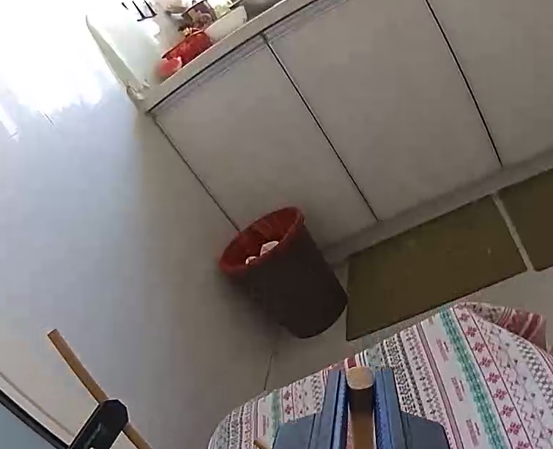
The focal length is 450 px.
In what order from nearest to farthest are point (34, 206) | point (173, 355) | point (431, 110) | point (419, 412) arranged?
1. point (419, 412)
2. point (34, 206)
3. point (173, 355)
4. point (431, 110)

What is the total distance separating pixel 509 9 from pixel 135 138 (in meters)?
1.005

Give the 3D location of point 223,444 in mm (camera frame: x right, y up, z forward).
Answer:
(-103, -366, 701)

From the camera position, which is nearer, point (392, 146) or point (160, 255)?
point (160, 255)

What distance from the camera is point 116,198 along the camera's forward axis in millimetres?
999

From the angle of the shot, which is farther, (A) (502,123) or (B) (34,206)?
(A) (502,123)

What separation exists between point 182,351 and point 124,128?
58.6 cm

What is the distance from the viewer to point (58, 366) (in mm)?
672

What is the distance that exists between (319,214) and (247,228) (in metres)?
0.216

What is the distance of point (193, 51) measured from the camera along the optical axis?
1.258 m

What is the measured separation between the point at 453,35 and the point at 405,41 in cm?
12.2

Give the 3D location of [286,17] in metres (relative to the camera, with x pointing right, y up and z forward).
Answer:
(0.005, 0.519, 1.054)

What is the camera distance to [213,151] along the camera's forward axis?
1287 millimetres

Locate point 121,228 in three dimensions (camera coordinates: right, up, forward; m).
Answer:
(-0.348, -0.003, 0.973)

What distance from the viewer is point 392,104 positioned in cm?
112.3

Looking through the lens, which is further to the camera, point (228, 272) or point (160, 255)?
point (228, 272)

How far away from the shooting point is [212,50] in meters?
1.115

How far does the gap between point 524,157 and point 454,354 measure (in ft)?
2.685

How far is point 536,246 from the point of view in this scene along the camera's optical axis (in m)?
0.962

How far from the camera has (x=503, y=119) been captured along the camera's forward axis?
1.081 m

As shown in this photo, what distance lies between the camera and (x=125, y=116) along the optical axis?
1.150 metres

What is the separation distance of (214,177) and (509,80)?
2.839 feet

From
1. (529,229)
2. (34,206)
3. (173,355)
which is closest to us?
(34,206)
